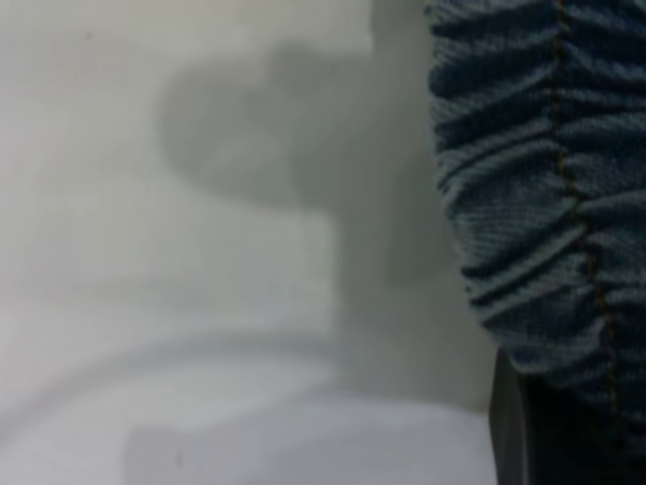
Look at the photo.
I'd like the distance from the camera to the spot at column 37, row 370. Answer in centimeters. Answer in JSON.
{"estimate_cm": 21.1}
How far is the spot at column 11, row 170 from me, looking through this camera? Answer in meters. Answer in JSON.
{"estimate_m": 0.209}
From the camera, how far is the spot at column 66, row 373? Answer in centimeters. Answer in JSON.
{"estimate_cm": 21.2}
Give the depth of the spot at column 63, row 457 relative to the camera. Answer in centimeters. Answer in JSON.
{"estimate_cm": 21.2}
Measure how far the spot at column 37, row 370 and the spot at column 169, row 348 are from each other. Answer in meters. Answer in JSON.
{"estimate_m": 0.044}
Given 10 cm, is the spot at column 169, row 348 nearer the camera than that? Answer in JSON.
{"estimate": false}
